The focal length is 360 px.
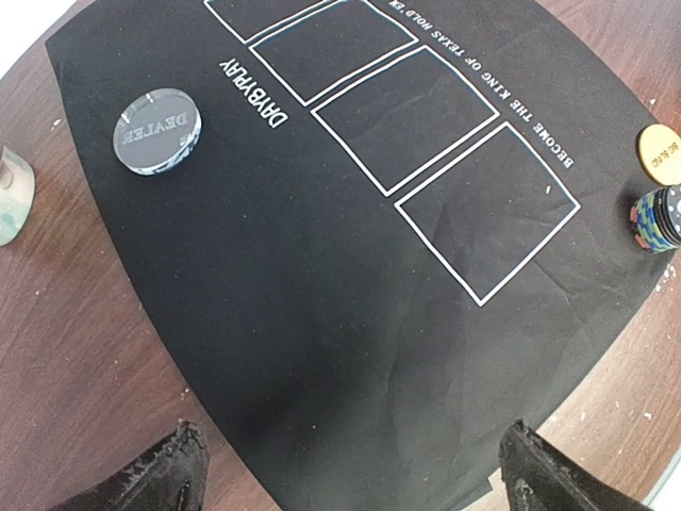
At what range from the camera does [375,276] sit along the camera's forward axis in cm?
18.2

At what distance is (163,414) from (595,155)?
315 millimetres

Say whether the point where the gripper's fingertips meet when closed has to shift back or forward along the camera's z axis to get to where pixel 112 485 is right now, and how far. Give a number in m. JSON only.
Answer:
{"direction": "back", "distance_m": 0.038}

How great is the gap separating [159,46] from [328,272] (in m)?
0.22

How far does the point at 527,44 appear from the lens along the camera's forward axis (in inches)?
8.33

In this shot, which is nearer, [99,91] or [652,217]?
[652,217]

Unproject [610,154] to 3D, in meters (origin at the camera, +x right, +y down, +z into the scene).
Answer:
(0.179, -0.077, 0.194)

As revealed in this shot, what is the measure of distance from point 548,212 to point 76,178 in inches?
12.46

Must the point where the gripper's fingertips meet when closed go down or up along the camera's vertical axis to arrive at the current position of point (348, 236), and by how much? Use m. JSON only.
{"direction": "up", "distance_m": 0.067}

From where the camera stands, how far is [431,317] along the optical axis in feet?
0.58

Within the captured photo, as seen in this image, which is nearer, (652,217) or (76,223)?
(652,217)

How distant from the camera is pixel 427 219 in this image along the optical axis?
187mm

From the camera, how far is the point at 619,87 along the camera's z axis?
0.671ft

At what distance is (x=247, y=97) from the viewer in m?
0.20

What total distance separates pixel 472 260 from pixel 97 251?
0.747 ft

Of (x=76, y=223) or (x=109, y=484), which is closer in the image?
(x=109, y=484)

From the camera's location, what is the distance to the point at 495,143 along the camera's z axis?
0.20 metres

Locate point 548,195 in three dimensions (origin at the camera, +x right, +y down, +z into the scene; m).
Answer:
(0.119, -0.042, 0.190)

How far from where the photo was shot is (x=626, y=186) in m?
0.19

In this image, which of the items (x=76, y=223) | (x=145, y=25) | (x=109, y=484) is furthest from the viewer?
(x=145, y=25)

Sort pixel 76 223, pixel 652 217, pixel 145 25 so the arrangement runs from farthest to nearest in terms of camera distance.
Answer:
pixel 145 25, pixel 76 223, pixel 652 217

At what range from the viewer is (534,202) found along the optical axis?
0.19 metres

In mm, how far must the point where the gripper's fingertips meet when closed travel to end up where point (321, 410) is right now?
79

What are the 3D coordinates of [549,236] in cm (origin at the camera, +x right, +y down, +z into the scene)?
(11.5, -1.7, 18.5)

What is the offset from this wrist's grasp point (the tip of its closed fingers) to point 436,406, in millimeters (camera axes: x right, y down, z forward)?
(42, 18, 74)

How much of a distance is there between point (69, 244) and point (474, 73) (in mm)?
296
